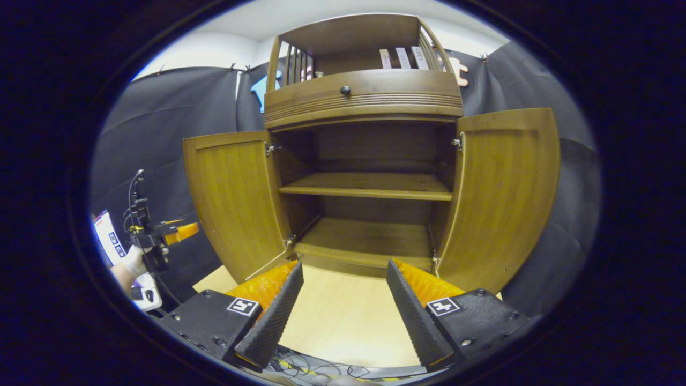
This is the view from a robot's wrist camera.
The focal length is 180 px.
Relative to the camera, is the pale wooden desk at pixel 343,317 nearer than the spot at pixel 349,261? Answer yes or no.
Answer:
yes
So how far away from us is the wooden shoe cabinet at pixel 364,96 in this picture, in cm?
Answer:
around 35.8 cm
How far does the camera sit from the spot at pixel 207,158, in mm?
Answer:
around 311 mm
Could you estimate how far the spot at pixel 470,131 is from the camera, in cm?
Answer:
around 26.1 cm
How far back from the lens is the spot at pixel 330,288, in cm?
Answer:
around 53.8 cm
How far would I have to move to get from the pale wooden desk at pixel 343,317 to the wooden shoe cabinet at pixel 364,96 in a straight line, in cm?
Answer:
around 71.0 cm
